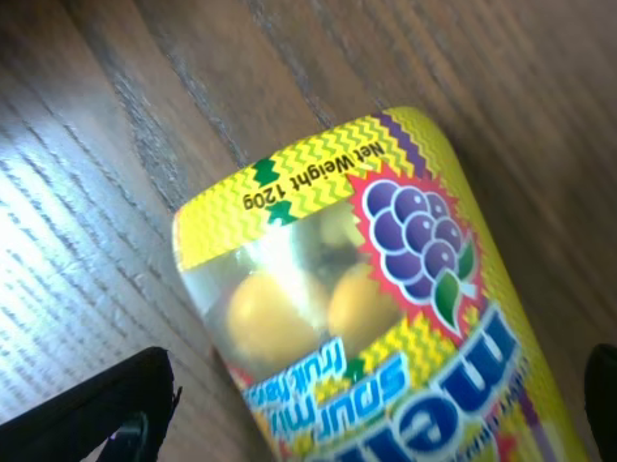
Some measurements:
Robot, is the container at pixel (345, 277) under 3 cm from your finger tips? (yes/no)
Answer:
no
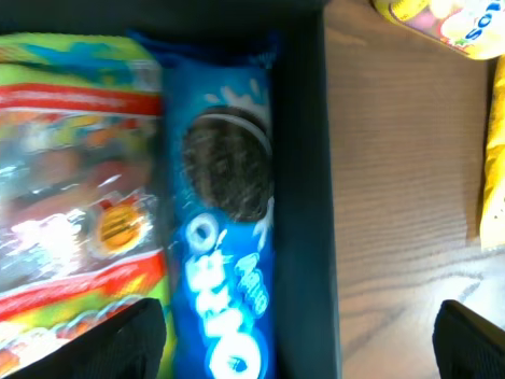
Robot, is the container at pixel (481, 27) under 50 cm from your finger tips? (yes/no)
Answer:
yes
